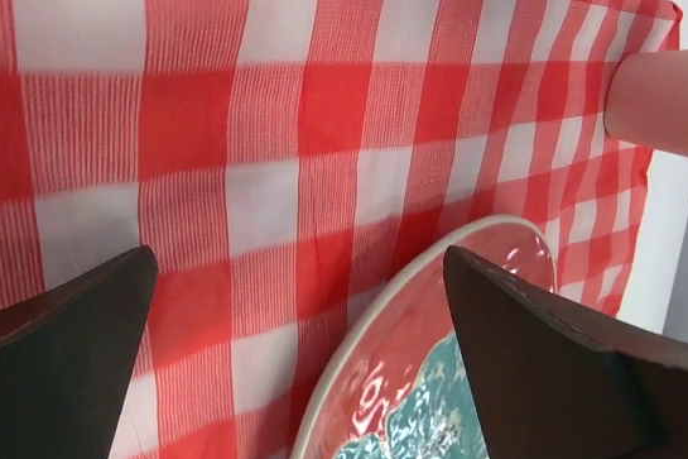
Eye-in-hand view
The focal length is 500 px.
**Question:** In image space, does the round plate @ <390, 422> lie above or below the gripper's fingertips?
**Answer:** In the frame, the round plate @ <390, 422> is below the gripper's fingertips.

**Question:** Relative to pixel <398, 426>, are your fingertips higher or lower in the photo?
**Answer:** In the photo, the fingertips appear higher than pixel <398, 426>.

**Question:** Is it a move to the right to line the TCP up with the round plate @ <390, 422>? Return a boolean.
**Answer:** true

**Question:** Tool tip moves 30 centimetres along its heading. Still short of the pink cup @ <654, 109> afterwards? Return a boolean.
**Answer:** false

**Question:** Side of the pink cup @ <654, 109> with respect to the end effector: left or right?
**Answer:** My answer: right.

